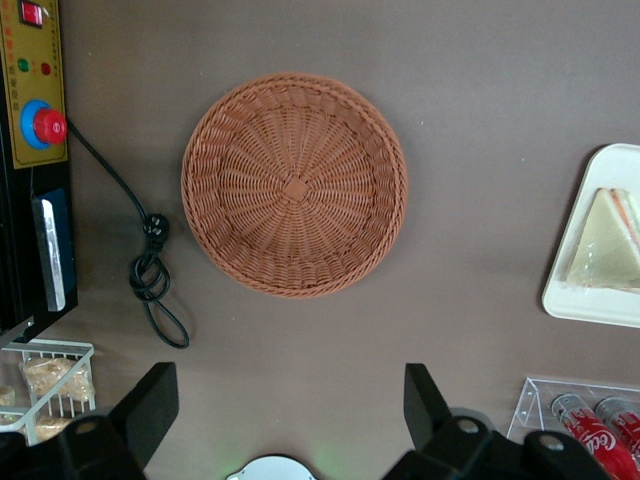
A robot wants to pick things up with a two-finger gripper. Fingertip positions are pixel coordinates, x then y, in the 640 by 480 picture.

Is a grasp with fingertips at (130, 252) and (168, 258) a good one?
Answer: Yes

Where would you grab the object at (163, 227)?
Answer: [[129, 251], [168, 256]]

